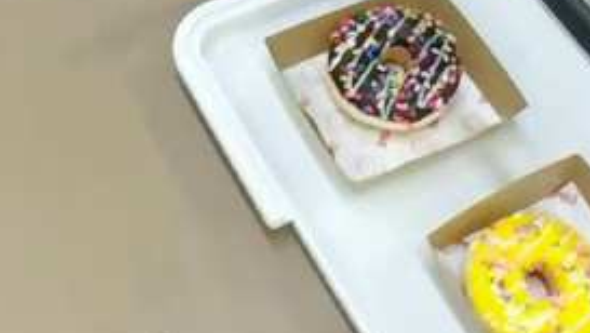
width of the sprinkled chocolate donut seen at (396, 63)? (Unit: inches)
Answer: 4 in
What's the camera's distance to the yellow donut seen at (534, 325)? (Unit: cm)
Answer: 44 cm
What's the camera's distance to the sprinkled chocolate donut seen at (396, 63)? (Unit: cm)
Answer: 54 cm
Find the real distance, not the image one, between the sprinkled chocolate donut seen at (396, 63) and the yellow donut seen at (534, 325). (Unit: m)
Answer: 0.20 m
